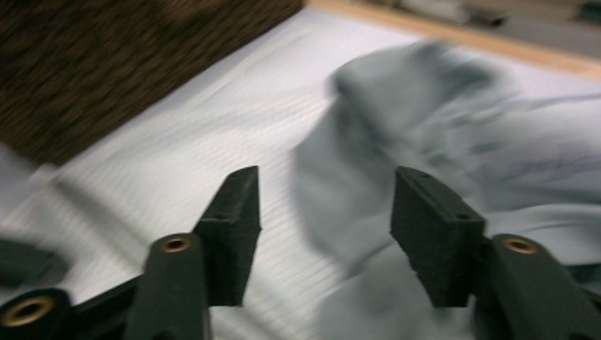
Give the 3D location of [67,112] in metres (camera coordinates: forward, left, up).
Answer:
(0.219, 0.167, 0.041)

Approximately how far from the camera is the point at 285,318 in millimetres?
161

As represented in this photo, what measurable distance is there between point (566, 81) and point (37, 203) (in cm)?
48.5

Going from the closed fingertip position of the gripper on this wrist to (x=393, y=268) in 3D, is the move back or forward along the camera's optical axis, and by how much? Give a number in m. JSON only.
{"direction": "forward", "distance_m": 0.059}

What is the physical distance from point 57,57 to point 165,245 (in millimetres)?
206

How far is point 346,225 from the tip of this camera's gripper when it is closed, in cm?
9.1

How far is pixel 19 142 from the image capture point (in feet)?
0.667

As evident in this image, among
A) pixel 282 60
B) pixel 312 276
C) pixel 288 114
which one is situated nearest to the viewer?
pixel 312 276

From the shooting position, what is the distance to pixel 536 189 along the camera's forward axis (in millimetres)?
204

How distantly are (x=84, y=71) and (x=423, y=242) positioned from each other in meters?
0.248

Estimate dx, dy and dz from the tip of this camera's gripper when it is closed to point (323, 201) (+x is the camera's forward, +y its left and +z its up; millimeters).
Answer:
(96, -7, -15)

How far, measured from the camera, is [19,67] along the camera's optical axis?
186 millimetres

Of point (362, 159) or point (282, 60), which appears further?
point (282, 60)

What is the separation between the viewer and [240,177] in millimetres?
98

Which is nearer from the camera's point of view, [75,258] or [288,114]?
[75,258]

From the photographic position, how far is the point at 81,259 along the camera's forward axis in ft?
0.588

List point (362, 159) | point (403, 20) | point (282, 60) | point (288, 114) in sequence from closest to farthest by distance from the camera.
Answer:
point (362, 159), point (288, 114), point (282, 60), point (403, 20)

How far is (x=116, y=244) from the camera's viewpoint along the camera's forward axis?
0.187 m

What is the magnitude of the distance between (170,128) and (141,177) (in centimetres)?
5.4

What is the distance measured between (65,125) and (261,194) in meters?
0.152

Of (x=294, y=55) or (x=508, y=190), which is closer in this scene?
(x=508, y=190)

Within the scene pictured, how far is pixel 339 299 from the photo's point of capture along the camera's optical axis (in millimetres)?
167

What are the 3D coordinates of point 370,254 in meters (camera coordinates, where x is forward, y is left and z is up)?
(0.183, -0.042, -0.050)

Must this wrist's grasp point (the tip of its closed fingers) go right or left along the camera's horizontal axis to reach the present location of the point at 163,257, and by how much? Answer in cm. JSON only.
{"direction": "left", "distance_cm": 3.7}

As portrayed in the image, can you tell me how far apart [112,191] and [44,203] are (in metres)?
0.042

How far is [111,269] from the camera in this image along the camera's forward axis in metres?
0.176

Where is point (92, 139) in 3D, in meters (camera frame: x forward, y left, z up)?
(0.242, 0.164, 0.024)
